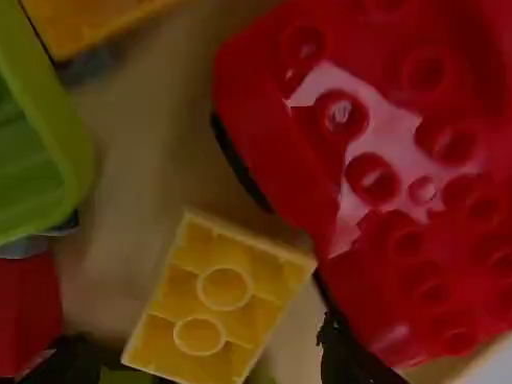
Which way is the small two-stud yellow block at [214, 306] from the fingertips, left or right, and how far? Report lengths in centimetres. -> Right 0.1cm.
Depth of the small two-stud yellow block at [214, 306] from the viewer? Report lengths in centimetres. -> Approx. 8.8cm.
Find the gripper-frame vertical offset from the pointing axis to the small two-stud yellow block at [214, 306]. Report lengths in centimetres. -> Up 1.4cm.
